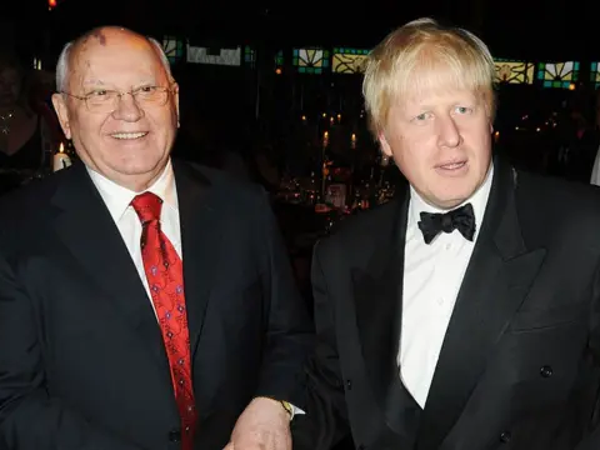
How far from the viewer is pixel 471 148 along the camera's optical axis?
1663 mm

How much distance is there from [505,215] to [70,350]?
3.39 ft

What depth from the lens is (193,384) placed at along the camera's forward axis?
1.87 meters

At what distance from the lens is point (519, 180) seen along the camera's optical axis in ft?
5.82

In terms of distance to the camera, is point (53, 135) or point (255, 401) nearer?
point (255, 401)

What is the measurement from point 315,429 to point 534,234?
2.35 feet

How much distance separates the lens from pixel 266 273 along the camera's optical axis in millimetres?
2026

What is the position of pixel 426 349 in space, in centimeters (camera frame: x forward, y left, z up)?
(176, -29, -28)

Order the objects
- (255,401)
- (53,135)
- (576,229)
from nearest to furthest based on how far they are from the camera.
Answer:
1. (576,229)
2. (255,401)
3. (53,135)

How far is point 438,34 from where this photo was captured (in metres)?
1.71

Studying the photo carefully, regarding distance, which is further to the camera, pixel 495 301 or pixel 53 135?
pixel 53 135

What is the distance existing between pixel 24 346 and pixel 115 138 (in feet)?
1.74

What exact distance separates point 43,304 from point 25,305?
0.04 metres

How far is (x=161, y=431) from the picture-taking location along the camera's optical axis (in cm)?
179

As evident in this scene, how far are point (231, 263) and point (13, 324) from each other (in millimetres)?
536

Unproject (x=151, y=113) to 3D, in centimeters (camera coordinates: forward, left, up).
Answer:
(188, 36, 27)

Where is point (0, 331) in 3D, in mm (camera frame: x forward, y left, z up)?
(1740, 676, -241)

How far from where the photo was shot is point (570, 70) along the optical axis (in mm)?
16509

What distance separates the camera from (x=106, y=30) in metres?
1.88

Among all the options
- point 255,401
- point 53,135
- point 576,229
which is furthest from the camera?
point 53,135

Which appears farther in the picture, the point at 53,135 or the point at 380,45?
the point at 53,135

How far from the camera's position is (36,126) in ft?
14.9

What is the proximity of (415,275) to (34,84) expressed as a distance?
12.3 feet
